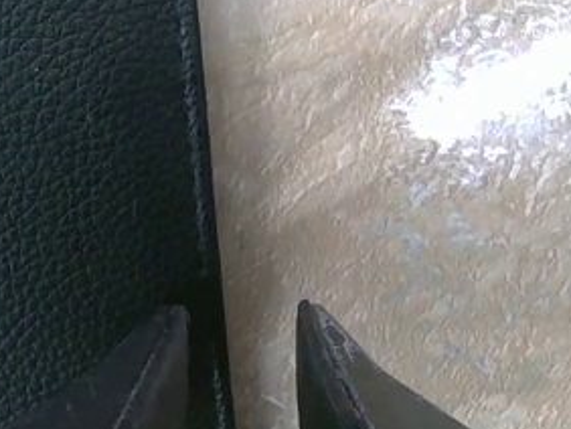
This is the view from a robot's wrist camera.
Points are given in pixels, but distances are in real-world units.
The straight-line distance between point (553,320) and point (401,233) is 37mm.
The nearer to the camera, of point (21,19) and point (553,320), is point (21,19).
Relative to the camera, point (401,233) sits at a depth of 162mm.
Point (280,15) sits 150mm from the camera.
